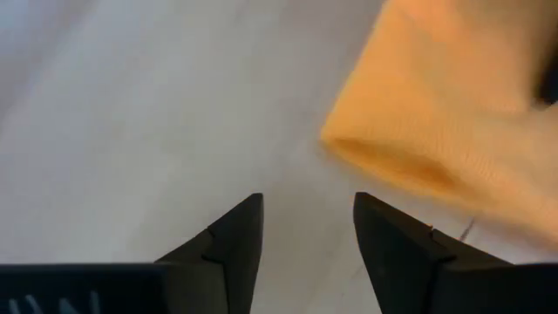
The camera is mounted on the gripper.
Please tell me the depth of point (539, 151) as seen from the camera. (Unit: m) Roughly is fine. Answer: 0.15 m
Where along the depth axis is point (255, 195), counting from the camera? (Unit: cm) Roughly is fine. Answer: 10 cm
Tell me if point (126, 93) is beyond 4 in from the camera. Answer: yep
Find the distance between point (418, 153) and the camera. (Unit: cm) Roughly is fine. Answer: 14 cm
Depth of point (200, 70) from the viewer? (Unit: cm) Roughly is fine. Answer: 15 cm
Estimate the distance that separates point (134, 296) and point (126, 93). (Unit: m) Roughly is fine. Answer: 0.14 m
